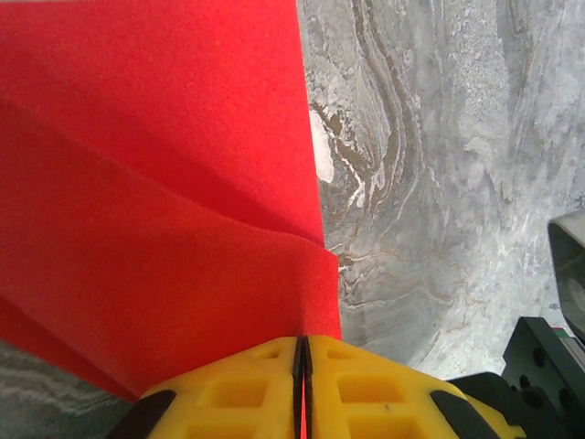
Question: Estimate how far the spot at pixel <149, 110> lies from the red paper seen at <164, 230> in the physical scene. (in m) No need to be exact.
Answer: 0.02 m.

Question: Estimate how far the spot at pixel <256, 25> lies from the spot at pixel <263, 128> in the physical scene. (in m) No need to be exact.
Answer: 0.02 m.

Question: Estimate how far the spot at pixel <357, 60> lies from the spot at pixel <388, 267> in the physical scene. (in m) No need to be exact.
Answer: 0.07 m.

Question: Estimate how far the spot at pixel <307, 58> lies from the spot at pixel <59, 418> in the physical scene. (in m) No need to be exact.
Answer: 0.08 m.

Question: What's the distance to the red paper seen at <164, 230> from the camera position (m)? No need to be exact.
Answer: 0.06 m.

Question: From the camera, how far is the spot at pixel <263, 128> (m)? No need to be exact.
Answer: 0.08 m.

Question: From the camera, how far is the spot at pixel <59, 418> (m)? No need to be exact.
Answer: 0.06 m.

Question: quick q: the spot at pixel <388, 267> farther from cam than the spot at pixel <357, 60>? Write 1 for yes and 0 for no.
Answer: 1

